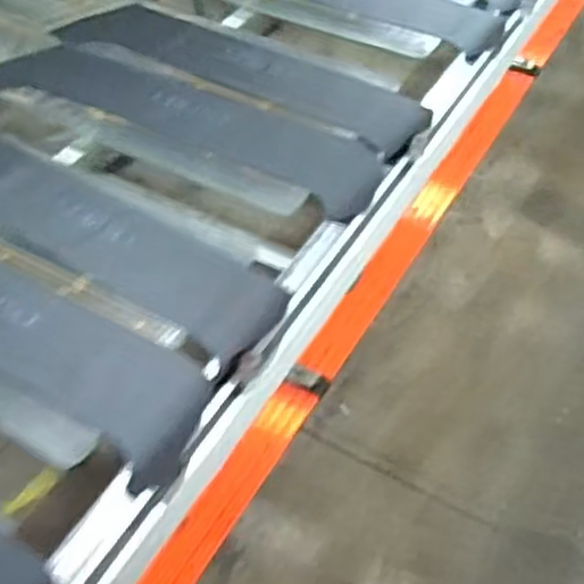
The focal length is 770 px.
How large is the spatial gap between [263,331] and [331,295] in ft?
0.385

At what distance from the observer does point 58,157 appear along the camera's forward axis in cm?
130.8

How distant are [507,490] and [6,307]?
1.184 metres

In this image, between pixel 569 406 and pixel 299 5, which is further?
pixel 569 406

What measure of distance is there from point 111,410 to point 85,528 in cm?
14.5

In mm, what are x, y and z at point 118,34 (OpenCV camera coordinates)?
(-319, -475, 1412)

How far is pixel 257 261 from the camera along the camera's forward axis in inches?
42.60

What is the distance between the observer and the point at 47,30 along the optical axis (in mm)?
1455

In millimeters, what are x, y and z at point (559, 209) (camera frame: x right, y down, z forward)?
(819, -253, 2345)

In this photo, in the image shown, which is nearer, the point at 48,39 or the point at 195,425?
the point at 195,425

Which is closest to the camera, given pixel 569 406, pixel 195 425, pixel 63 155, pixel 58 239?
pixel 195 425

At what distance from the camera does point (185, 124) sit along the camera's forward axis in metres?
1.291

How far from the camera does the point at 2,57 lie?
1398mm

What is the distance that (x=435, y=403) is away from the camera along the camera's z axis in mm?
1882

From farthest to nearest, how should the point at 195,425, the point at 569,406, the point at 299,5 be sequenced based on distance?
the point at 569,406
the point at 299,5
the point at 195,425

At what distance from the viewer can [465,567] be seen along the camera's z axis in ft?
5.273

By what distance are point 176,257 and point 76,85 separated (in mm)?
455

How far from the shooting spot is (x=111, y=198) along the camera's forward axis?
118.4 cm

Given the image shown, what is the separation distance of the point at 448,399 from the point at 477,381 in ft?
0.344

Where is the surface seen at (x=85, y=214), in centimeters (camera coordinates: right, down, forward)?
(-30.9, -11.7, 115.5)

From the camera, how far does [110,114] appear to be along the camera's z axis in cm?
132.1

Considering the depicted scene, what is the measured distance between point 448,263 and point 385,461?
669 mm

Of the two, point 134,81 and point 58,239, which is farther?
point 134,81
